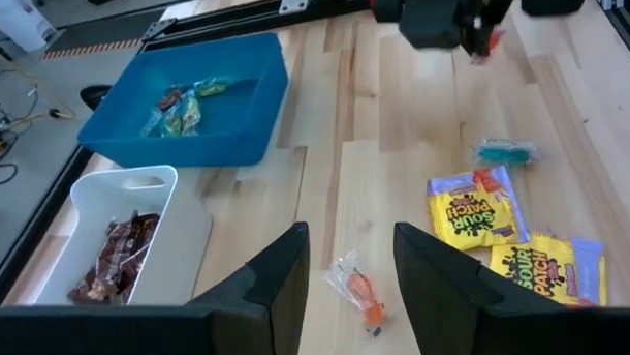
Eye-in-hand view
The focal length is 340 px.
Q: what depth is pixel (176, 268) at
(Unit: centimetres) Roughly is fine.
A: around 32 centimetres
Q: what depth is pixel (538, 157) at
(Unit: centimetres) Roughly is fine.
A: around 32 centimetres
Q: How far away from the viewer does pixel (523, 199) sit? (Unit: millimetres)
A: around 301 millimetres
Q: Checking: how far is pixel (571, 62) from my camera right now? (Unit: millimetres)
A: around 372 millimetres
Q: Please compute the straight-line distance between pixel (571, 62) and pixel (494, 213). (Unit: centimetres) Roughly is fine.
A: around 23 centimetres
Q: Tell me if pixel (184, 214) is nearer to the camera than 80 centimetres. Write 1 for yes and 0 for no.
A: 1
